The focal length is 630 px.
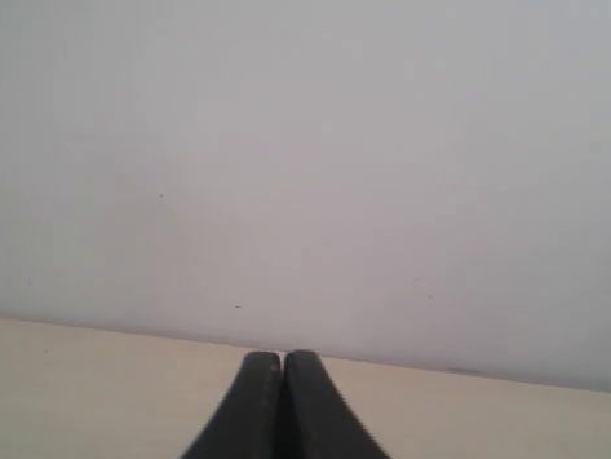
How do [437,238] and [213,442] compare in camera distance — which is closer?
[213,442]

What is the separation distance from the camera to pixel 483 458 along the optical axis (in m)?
0.543

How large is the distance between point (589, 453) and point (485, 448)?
9.1cm

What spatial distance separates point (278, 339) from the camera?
2.314 feet

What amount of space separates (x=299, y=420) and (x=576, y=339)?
64.3 cm

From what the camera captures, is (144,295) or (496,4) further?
(144,295)

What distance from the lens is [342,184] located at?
0.632 m

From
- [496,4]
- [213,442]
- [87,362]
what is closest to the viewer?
[213,442]

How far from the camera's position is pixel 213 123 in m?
0.623

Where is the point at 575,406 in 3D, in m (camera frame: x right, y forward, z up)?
(0.261, 0.638, -0.172)

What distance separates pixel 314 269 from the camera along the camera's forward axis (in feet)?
2.197

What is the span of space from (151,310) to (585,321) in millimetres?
456

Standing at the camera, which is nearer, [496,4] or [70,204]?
[496,4]

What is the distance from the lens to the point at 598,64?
566 mm

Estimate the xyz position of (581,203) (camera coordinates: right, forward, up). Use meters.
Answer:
(0.259, 0.613, 0.024)

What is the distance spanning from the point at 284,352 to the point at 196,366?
0.342 feet

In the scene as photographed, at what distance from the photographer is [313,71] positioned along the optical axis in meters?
0.593

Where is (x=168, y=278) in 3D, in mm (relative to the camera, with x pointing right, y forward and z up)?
(-150, 694, -54)

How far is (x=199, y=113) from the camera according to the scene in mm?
621

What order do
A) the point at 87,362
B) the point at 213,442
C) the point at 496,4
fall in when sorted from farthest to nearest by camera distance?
the point at 87,362 > the point at 496,4 > the point at 213,442

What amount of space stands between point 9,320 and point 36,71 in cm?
28.2

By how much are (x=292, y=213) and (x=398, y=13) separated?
216 mm

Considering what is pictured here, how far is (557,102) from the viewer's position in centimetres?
58.1
